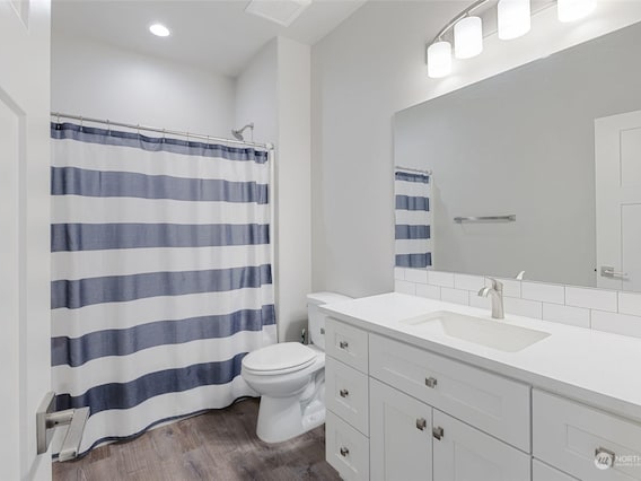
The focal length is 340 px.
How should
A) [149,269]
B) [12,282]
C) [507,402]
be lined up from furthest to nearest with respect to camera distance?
[149,269] > [507,402] > [12,282]

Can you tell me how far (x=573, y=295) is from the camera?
1.28m

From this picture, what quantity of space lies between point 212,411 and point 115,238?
1.30 metres

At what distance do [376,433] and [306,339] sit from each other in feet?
4.27

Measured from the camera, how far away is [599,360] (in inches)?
37.6

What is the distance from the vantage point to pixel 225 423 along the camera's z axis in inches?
84.3

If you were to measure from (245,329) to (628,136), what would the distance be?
2.27 metres

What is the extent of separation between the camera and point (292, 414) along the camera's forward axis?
2.00 meters

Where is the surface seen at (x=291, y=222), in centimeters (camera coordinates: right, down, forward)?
(-22, -13, 258)

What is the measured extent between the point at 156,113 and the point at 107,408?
224 centimetres

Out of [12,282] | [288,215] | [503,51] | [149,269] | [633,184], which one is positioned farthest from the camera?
[288,215]

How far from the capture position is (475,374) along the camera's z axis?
3.32 feet

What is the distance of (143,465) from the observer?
69.2 inches

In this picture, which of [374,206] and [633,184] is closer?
[633,184]

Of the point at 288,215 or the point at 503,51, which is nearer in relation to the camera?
the point at 503,51

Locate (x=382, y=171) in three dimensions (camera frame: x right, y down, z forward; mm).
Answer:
(370, -419, 2035)

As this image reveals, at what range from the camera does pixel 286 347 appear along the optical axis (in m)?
2.14

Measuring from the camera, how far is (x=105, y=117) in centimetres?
261

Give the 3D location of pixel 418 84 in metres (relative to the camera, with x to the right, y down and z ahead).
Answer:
(0.52, -0.84, 1.82)

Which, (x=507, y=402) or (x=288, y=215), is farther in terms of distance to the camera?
(x=288, y=215)

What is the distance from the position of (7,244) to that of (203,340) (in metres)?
1.98

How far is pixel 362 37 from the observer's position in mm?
2144

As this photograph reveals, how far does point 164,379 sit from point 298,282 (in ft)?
3.62
